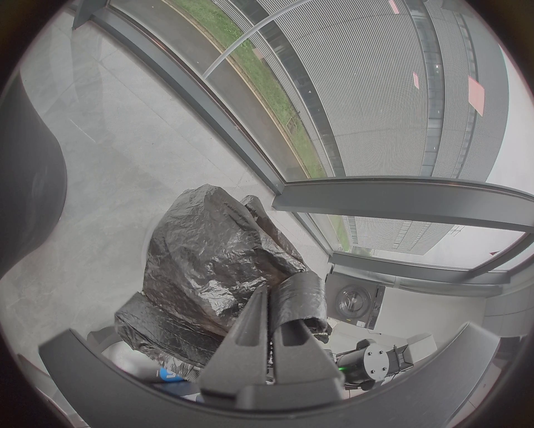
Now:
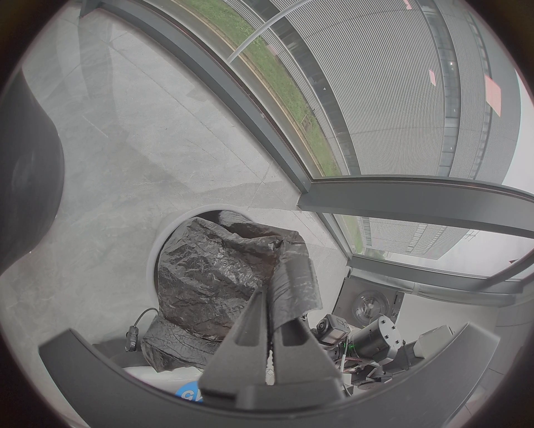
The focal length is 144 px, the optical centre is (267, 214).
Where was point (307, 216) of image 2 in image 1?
[283, 215]
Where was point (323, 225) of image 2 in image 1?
[300, 223]
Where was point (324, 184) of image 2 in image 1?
[296, 186]
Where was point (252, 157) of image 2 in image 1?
[228, 164]
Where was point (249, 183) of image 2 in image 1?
[226, 187]
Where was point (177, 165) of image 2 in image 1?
[162, 174]
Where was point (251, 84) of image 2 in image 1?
[226, 100]
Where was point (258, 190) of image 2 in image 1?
[234, 193]
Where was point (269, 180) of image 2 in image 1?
[243, 184]
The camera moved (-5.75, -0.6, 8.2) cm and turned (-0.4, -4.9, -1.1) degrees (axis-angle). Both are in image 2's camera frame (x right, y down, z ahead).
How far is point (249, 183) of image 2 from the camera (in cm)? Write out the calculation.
Match in image 1: (226, 187)
Lens distortion: small
Without the rotation = (226, 187) rotated by (0.4, 4.9, 1.1) degrees = (240, 186)
Parallax in x = 240 - 249 = -9 px, too small to triangulate
Depth ~ 53.5 cm
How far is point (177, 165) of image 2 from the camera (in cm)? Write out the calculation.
Match in image 1: (162, 174)
Lens distortion: too large to triangulate
Depth ~ 35.0 cm
